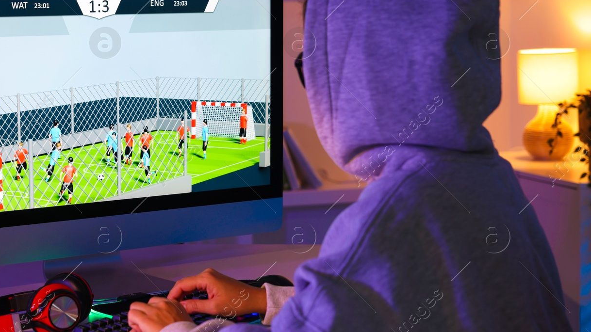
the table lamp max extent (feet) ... 1.1
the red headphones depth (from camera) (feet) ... 4.9
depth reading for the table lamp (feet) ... 10.1
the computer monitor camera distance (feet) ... 5.7
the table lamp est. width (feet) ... 0.6
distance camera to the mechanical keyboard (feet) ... 4.9
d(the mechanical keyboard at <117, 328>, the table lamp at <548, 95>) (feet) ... 6.7
